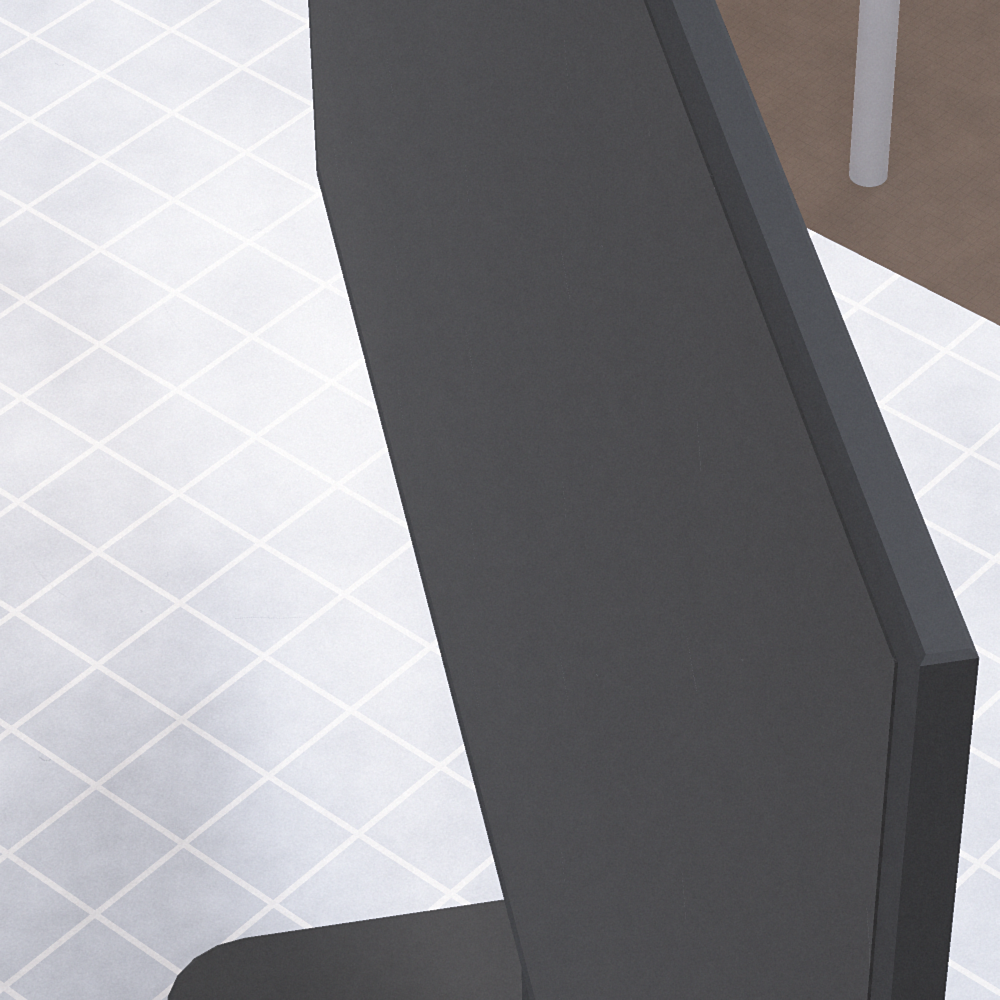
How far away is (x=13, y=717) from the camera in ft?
3.996

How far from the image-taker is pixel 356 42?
3.444ft

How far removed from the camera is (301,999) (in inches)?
44.11

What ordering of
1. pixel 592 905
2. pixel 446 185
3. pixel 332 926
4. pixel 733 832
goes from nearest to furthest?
pixel 733 832 → pixel 592 905 → pixel 446 185 → pixel 332 926

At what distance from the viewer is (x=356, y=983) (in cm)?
112.5

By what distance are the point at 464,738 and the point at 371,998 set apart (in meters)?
0.129

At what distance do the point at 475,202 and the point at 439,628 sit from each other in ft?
0.654

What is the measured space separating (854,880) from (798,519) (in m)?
0.053

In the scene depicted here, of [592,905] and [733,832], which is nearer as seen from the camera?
[733,832]

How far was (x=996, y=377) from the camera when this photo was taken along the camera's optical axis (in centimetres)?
133.3

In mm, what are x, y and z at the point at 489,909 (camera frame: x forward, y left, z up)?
(1145, 3, -118)

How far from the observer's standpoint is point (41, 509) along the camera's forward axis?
128.8 cm

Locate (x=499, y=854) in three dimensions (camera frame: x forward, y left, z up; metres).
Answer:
(0.978, 0.000, -0.087)

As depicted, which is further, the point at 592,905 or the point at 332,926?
the point at 332,926

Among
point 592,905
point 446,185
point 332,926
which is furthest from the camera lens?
point 332,926

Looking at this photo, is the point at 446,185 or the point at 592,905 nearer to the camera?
the point at 592,905

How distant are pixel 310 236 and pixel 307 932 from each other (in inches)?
13.10

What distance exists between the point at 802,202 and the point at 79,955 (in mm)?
1812

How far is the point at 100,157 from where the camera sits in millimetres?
1427

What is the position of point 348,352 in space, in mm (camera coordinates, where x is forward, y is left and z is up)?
(1345, 51, 50)

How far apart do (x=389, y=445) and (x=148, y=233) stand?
314mm

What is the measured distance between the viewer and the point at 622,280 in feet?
2.287

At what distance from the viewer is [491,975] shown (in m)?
1.126
